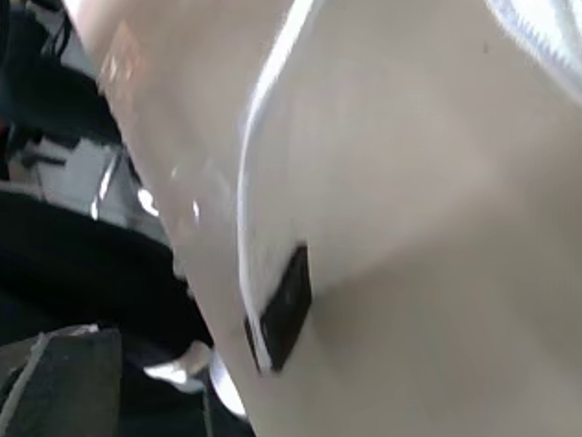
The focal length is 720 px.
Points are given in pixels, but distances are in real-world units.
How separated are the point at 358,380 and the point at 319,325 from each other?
0.042 feet

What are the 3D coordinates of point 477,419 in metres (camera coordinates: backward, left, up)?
(-0.114, -0.030, -0.032)

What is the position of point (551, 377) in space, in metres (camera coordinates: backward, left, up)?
(-0.104, -0.038, -0.023)

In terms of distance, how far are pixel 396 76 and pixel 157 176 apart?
0.325ft

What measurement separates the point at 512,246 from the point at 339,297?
0.113 feet

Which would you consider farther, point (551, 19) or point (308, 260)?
point (308, 260)

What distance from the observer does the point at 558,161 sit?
0.113 metres

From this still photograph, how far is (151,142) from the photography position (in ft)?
0.760

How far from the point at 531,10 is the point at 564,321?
0.148 feet

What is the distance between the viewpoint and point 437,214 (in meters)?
0.127

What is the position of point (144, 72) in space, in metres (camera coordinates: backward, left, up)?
(-0.248, 0.049, 0.049)

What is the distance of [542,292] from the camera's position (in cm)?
10.8

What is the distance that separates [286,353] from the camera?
13.8cm

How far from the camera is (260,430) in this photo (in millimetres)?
140

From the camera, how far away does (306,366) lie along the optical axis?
0.136 meters

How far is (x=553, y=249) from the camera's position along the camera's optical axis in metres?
0.109

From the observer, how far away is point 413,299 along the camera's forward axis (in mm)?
126
